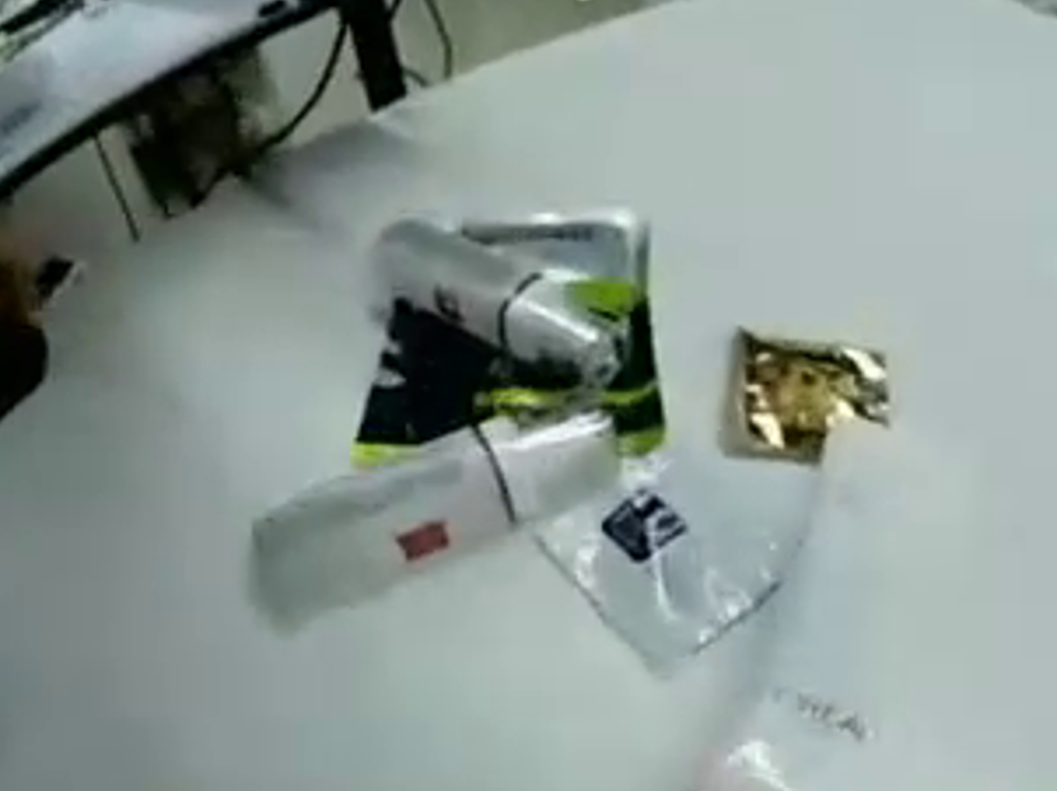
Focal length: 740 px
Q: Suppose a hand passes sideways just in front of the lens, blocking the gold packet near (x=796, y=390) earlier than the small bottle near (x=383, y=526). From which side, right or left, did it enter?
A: Right.
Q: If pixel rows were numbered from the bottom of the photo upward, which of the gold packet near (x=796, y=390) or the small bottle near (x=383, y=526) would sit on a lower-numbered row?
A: The small bottle.
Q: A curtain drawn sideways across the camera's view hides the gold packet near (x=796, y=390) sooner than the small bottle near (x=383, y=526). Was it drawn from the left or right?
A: Right.
